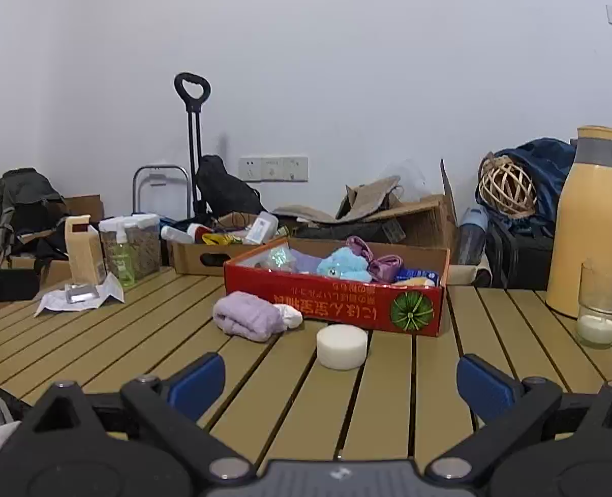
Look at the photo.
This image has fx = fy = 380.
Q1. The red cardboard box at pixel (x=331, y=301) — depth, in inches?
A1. 20.0 in

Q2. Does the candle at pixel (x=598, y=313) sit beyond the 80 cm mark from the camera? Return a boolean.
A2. false

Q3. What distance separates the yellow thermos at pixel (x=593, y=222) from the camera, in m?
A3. 0.444 m

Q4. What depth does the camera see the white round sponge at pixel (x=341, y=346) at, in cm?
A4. 40.5 cm

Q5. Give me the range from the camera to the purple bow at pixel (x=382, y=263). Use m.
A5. 0.650 m

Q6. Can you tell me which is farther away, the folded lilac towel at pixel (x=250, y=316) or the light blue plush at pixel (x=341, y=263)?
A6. the light blue plush

